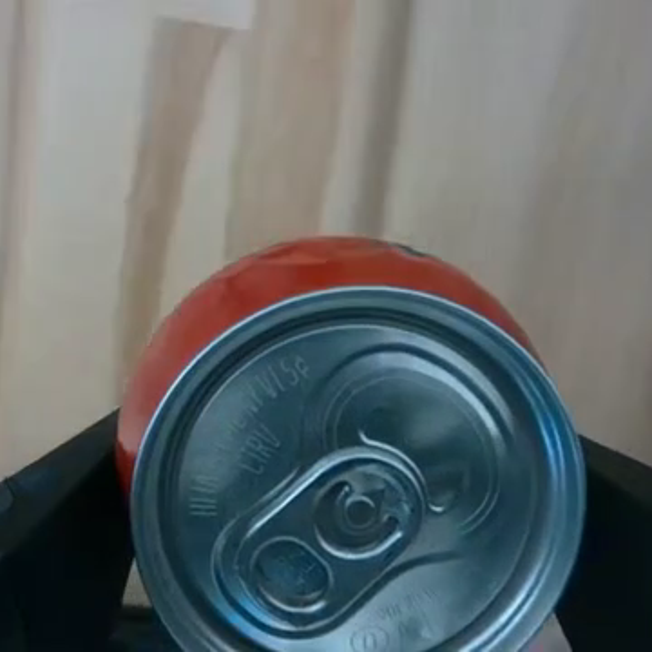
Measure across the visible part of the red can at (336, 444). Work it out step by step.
True span ≈ 6.0 cm
Edge pixels: (118, 444), (576, 444)
Span in pixels = 576 - 118 = 458 px
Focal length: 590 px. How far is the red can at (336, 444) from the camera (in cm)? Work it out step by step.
Distance = focal length · true span / span in pixels = 590 · 6.0 / 458 = 7.7 cm
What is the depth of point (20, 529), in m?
0.06
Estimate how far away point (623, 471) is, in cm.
7.9
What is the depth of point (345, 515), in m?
0.08
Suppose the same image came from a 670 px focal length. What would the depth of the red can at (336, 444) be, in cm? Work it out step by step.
Distance = focal length · true span / span in pixels = 670 · 6.0 / 458 = 8.8 cm
